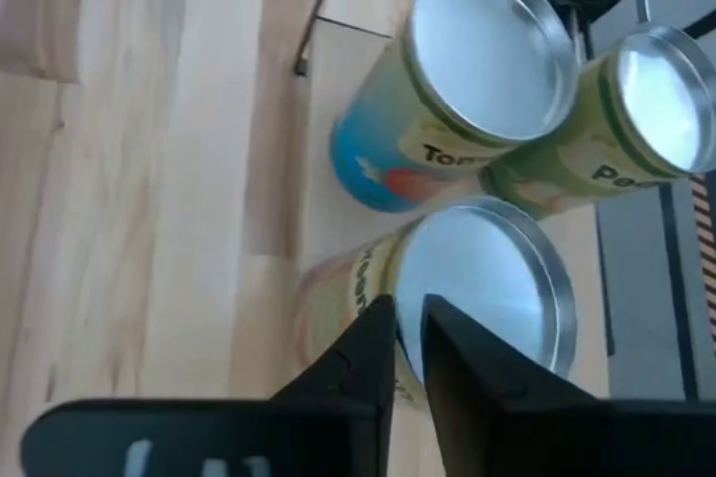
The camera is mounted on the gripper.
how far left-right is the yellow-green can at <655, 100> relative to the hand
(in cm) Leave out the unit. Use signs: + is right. 11.1
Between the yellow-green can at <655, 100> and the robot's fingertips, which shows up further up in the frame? the yellow-green can at <655, 100>
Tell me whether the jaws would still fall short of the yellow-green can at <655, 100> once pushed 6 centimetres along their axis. yes
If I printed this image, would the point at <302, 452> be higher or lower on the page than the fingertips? lower
